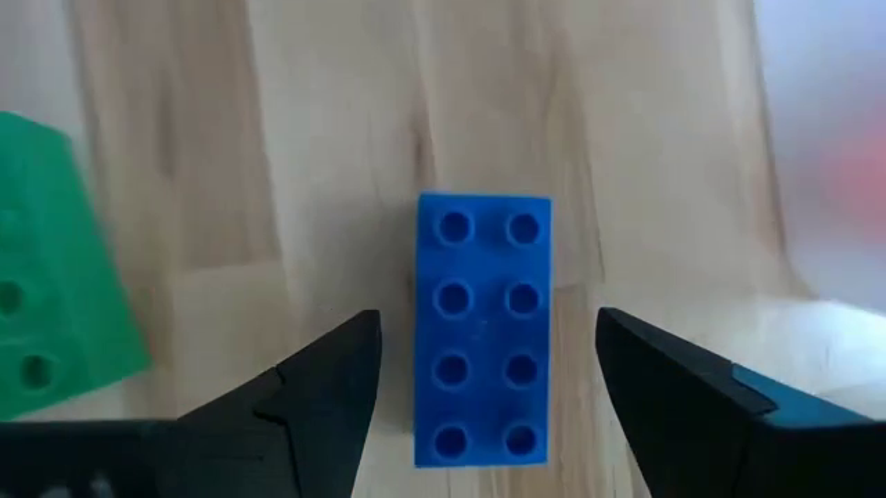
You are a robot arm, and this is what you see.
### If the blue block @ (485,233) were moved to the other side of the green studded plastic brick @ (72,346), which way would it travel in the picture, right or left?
Left.

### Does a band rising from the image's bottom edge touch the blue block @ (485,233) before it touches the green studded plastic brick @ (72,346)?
No.

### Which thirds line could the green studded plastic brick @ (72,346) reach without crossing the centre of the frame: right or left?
Left.

